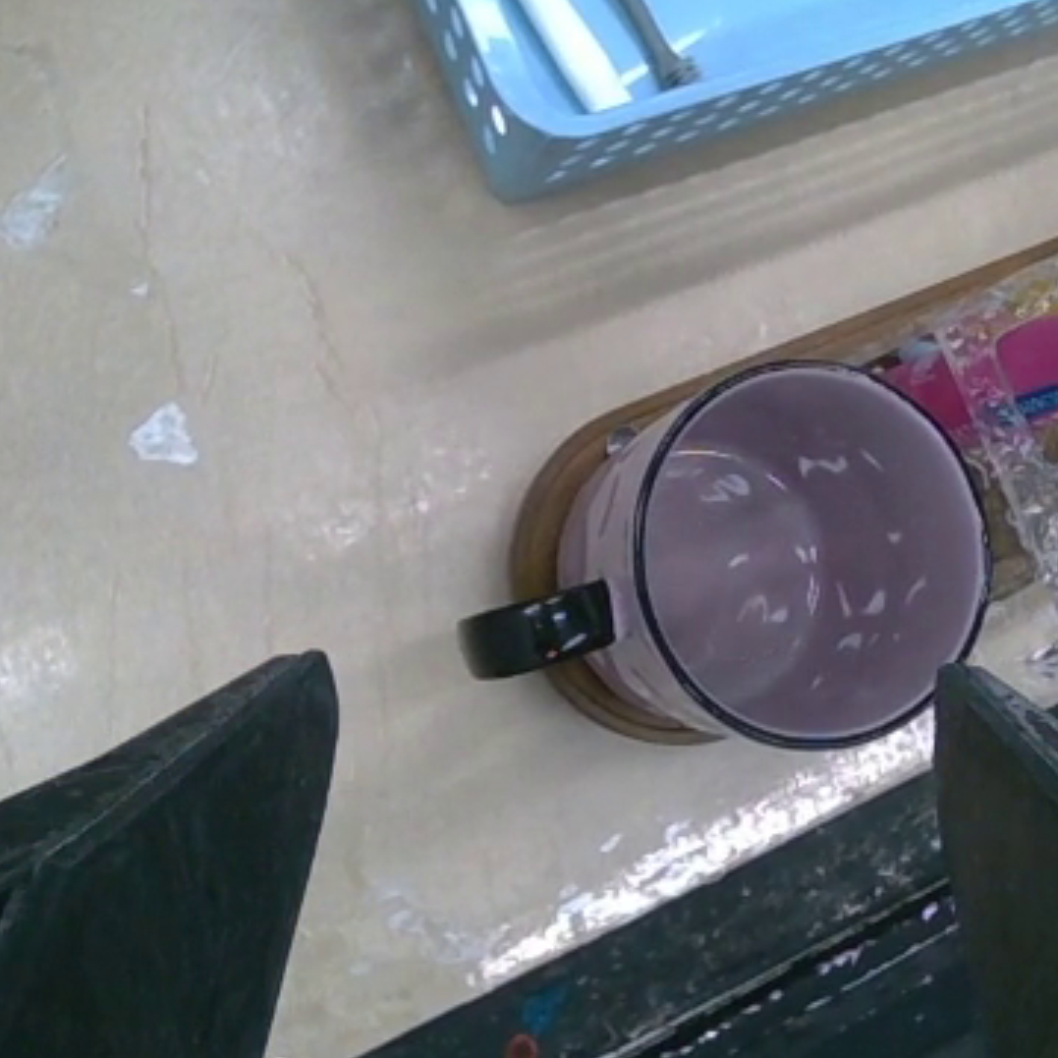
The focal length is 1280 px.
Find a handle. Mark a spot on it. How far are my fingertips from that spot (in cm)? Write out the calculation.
Where the fingertips would meet: at (631, 685), depth ≈ 14.8 cm
Handle: at (543, 632), depth ≈ 27.6 cm
Forward = object depth - fingertip depth = 27.6 - 14.8 = 12.8 cm
Right of the fingertips ≈ -2.5 cm
Down from the fingertips ≈ 1.0 cm
Straight-line distance = √(forward² + right² + down²) = √(12.8² + (-2.5)² + 1.0²) = 13.1 cm
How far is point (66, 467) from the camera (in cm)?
34.1
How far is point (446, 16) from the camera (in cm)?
36.0
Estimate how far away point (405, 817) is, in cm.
36.1
